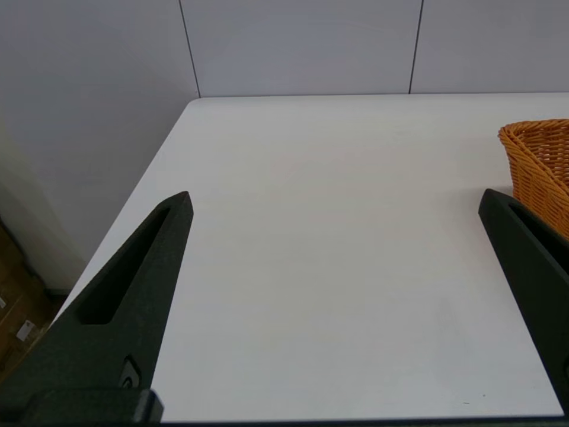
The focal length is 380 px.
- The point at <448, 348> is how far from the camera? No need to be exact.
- approximately 12 in
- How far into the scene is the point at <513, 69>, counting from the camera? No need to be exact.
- approximately 26 in
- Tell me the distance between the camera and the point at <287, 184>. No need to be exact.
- approximately 20 in
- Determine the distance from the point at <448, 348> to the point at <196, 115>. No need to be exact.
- approximately 22 in
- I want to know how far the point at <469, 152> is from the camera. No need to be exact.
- approximately 21 in
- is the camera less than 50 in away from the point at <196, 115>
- yep
